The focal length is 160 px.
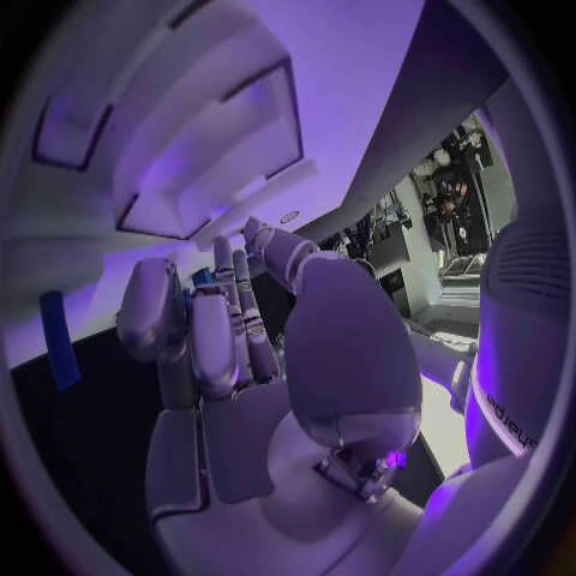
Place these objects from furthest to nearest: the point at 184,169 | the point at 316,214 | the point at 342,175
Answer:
the point at 316,214 → the point at 342,175 → the point at 184,169

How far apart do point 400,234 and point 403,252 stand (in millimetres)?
134

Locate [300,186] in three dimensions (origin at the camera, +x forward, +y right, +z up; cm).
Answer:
(12.6, 1.4, 6.9)

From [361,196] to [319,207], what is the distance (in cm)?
12.6

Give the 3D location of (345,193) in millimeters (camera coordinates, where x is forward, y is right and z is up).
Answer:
(205, 87, 107)

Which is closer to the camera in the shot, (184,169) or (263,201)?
(184,169)

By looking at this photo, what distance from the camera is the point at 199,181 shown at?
50 mm

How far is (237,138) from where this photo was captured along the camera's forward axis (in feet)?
0.138

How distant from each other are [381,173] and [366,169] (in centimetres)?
5.6

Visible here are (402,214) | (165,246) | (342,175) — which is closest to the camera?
(165,246)

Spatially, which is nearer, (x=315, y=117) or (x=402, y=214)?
(x=315, y=117)

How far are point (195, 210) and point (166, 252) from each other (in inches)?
2.88

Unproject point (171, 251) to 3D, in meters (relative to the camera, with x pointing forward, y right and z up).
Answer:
(0.112, -0.092, 0.024)

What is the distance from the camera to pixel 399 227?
1206 mm

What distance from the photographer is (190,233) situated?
0.073 meters

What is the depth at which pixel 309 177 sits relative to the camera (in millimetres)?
118

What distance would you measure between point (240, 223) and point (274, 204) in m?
0.032

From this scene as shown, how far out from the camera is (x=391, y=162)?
16.0 centimetres

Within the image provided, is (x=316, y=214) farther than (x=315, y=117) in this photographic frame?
Yes

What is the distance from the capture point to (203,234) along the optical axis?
0.390ft

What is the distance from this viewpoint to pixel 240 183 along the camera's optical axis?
6.3 cm

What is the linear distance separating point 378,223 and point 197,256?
5.048 feet

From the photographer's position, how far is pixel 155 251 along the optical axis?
96 mm
